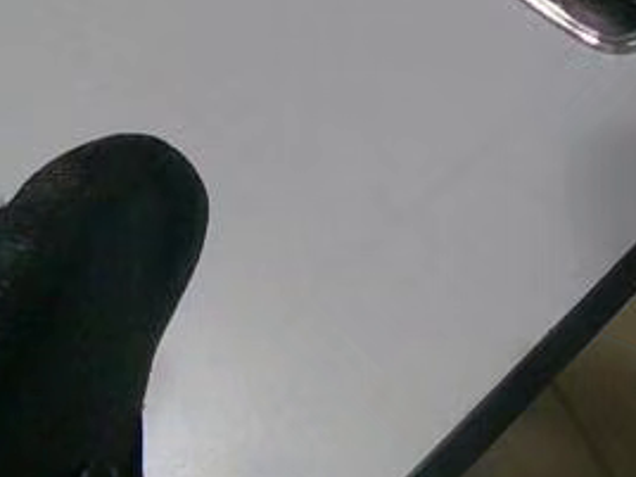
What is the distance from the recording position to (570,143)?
0.705ft

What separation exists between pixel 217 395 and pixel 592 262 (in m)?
0.080

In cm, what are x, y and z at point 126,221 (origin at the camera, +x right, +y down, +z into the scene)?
(-1.6, -0.2, 8.4)

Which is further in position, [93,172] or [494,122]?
[494,122]

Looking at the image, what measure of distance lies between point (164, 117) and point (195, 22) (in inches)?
1.40

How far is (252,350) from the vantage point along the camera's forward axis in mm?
203

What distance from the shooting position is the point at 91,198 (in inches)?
3.19

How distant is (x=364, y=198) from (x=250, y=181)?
28 mm

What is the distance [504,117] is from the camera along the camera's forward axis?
0.223 meters

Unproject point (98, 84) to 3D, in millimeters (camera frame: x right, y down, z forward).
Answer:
(-58, -41, 260)

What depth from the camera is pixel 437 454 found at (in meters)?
0.183

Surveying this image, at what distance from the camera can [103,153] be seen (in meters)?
0.088

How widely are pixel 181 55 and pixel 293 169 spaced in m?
0.056

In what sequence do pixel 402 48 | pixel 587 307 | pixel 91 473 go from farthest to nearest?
pixel 402 48 > pixel 587 307 > pixel 91 473

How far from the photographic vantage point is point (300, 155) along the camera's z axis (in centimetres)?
23.0

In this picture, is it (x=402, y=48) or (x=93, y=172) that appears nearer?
(x=93, y=172)

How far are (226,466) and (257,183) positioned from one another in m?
0.067

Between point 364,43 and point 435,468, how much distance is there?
0.368 feet

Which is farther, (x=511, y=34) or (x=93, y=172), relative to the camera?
(x=511, y=34)

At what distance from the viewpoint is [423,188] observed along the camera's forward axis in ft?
0.712

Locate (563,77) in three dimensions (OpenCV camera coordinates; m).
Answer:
(0.059, -0.039, 0.226)

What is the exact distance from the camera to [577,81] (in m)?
0.225

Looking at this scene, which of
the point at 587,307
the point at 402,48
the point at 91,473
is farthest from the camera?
the point at 402,48
